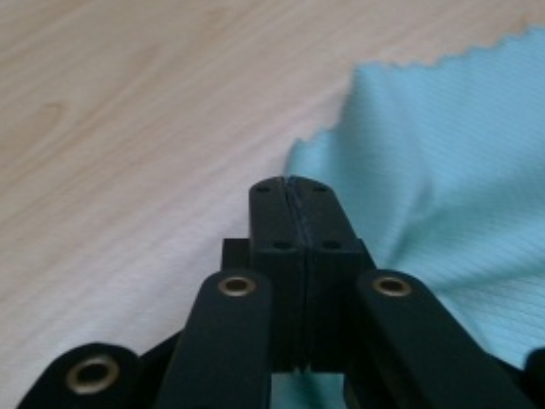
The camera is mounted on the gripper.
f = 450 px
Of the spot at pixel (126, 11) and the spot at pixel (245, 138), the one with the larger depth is the spot at pixel (126, 11).
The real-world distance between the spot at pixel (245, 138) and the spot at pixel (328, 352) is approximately 110 millimeters.
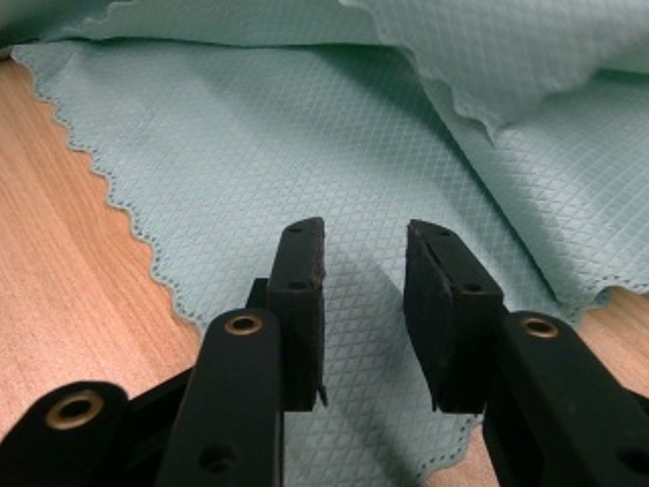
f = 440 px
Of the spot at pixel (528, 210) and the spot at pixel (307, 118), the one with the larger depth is the spot at pixel (307, 118).
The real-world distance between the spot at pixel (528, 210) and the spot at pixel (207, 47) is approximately 125 millimeters.
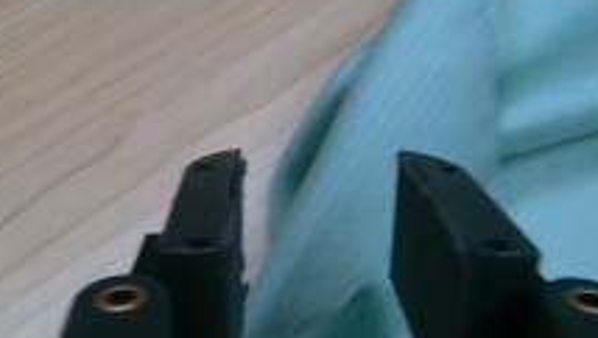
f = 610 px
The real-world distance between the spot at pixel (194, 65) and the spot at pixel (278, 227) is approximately 66 millimeters.
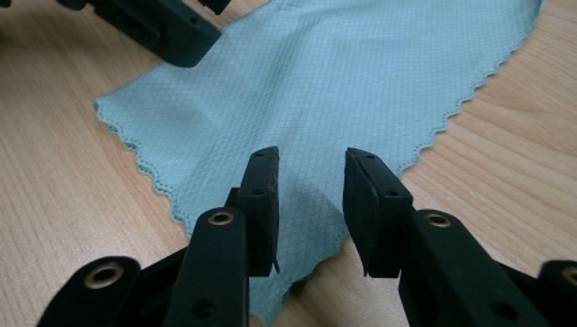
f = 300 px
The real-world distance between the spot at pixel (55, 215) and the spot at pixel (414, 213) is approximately 128 millimeters.
